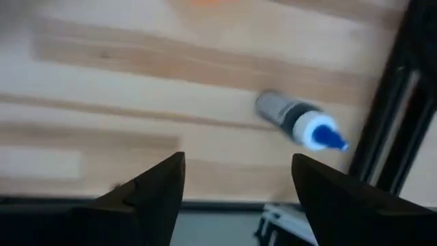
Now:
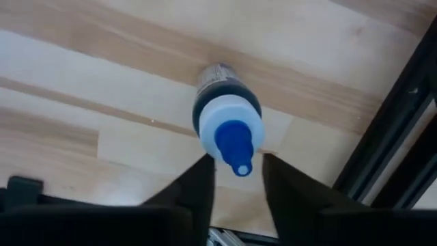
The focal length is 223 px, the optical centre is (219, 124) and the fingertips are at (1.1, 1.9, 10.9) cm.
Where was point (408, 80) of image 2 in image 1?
[395, 62]
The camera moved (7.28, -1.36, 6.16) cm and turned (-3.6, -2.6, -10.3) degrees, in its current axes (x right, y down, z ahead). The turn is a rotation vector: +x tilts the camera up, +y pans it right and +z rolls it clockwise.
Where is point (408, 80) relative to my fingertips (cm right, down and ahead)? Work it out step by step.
In image 1: (395, 62)
Lens distortion: small, but there's too little parallax to triangulate reliably
Depth ~ 18.4 cm
Right of the camera ~ 15.9 cm
Down from the camera ~ -3.6 cm
Offset = (right, down, depth) - fingertips = (15.9, -3.6, 18.4) - (1.1, 1.9, 10.9) = (14.8, -5.5, 7.5) cm
Between the fingers? no
